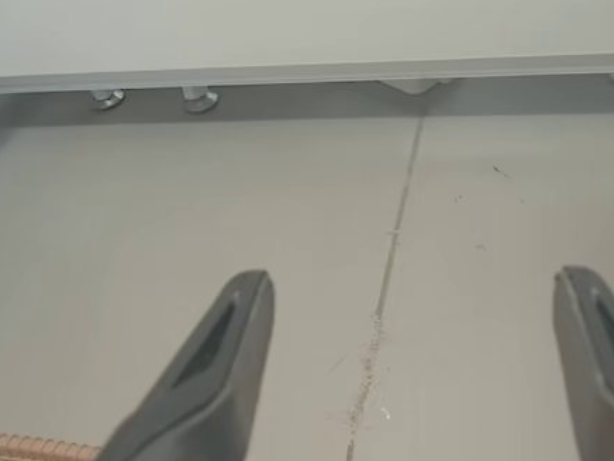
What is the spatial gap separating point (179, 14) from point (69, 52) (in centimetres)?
13.1

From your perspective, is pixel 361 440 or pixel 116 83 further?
pixel 116 83

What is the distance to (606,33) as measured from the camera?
1.927ft

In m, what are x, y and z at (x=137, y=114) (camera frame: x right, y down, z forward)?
(-0.182, -0.126, 0.776)

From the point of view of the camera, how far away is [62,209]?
69.8cm

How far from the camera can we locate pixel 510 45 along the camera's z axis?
24.18 inches

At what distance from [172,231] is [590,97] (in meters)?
0.409

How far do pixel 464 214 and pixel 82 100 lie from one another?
18.57 inches

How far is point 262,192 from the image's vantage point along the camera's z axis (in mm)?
649

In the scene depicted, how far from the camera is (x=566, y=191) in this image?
0.569 meters

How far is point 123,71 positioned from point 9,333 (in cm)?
27.1

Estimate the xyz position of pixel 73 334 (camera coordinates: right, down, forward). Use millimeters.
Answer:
(-182, 81, 589)

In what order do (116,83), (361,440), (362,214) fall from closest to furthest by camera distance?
(361,440), (362,214), (116,83)

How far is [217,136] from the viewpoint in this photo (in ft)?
2.366

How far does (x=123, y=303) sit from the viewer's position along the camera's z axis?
0.598 meters

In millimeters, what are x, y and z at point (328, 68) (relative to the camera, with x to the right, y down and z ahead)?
(20, -156, 668)

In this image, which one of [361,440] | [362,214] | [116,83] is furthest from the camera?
[116,83]

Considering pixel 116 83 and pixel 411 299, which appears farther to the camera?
pixel 116 83

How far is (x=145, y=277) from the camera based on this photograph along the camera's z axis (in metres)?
0.612

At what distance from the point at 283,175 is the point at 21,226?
9.81 inches

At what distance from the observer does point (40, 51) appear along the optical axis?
715mm

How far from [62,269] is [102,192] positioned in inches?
3.67
